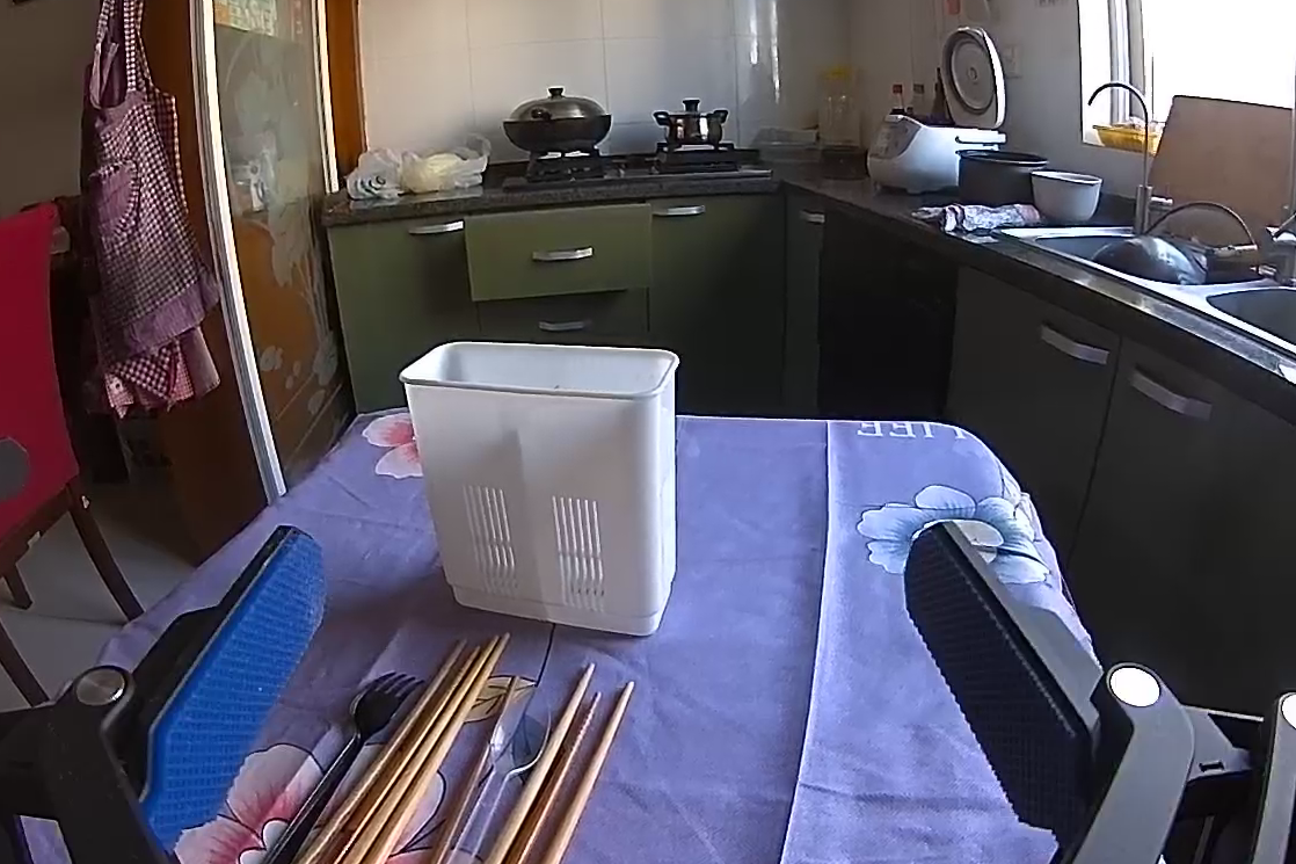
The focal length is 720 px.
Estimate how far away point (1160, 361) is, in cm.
61.5
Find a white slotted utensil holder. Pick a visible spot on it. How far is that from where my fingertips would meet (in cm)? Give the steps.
Where the fingertips would meet: pixel (611, 537), depth ≈ 12.9 cm
White slotted utensil holder: pixel (548, 486), depth ≈ 36.6 cm
Forward = object depth − fingertip depth = 36.6 − 12.9 = 23.7 cm
Right of the fingertips ≈ -3.0 cm
Down from the fingertips ≈ 3.9 cm
Total distance = √(forward² + right² + down²) = √(23.7² + (-3.0)² + 3.9²) = 24.2 cm
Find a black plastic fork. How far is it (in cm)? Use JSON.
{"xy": [334, 770], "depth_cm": 29.0}
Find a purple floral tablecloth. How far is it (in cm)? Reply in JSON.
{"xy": [786, 735], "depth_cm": 30.7}
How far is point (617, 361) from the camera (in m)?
0.396
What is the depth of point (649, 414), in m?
0.340
